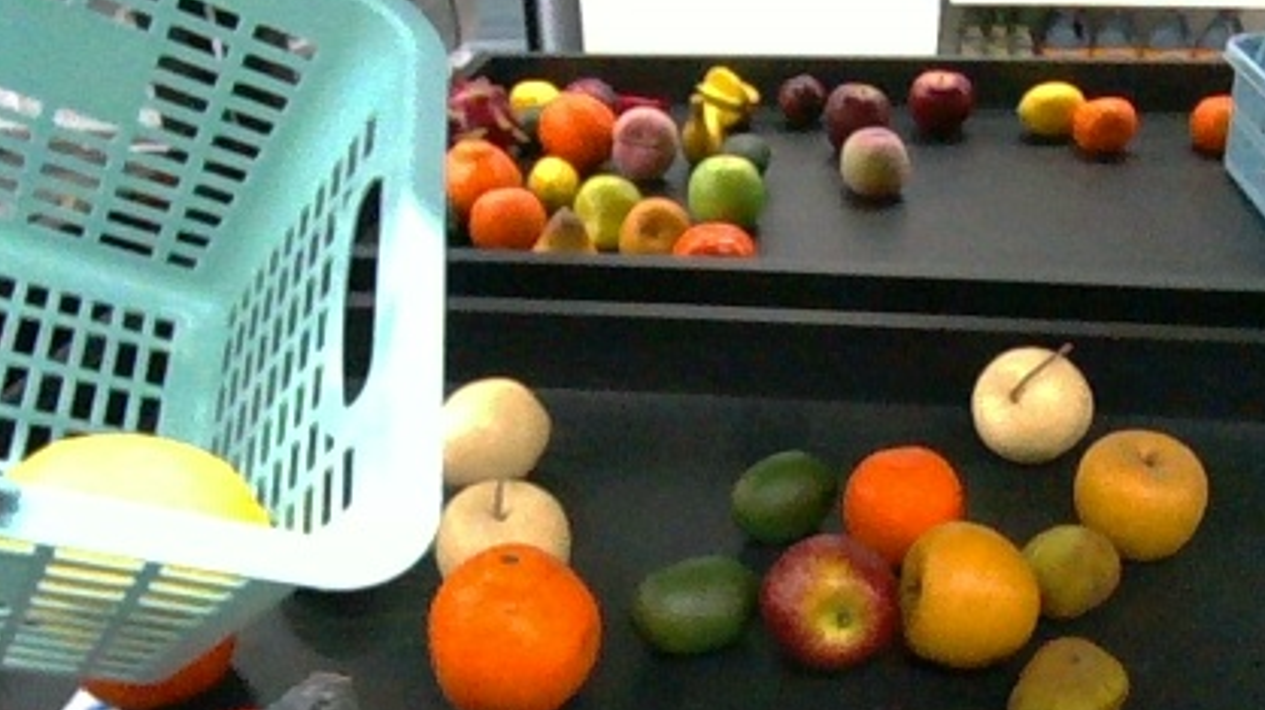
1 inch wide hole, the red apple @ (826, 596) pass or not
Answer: no
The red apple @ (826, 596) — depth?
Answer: ~27.7 inches
